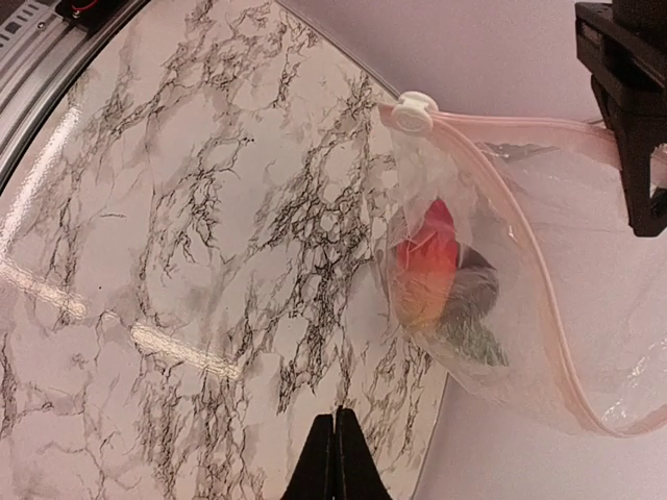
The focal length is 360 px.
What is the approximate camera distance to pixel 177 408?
1.090 ft

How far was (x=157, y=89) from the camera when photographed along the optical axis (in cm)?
36.1

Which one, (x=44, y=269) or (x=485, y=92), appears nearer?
(x=44, y=269)

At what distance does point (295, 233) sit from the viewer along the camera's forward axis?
44.9cm

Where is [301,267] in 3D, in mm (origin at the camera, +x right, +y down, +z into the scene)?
(-29, 25, 448)

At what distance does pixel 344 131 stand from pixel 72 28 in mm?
409

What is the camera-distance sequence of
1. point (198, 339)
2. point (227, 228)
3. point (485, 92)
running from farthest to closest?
point (485, 92), point (227, 228), point (198, 339)

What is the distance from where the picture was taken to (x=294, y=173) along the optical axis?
46.0 centimetres

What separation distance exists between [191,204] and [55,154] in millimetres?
162

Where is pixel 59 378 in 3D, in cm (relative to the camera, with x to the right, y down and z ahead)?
(-25.7, 12.7, 26.5)

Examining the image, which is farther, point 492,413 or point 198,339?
point 492,413

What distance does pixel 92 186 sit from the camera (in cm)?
30.9

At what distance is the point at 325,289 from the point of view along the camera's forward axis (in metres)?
0.47

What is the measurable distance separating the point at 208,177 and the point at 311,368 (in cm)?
26.3

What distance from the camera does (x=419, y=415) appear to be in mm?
544

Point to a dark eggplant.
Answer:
(474, 302)

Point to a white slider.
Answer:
[414, 110]

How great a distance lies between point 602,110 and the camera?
4.35 inches

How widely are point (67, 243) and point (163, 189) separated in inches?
4.67
